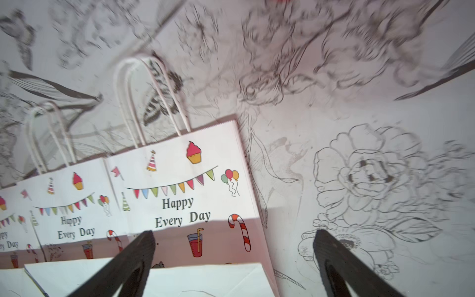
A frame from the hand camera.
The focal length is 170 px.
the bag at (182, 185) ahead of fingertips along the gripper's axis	12.1 centimeters.
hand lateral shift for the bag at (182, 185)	7.2 centimeters left.
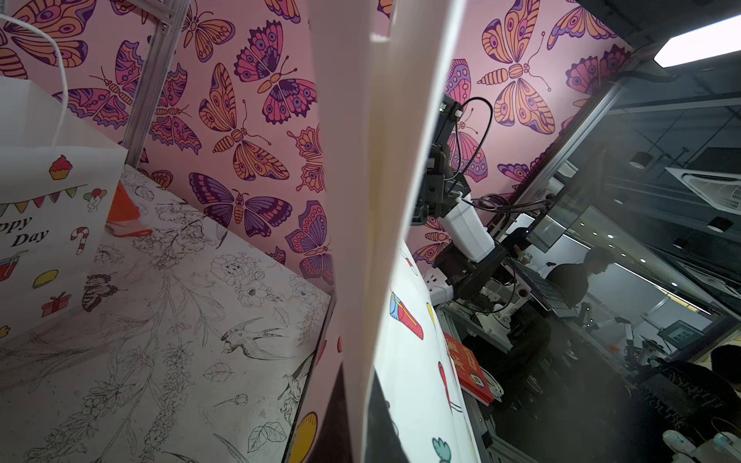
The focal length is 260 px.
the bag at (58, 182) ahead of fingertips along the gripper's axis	20.7 centimeters.
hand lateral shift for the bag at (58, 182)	32.4 centimeters left.
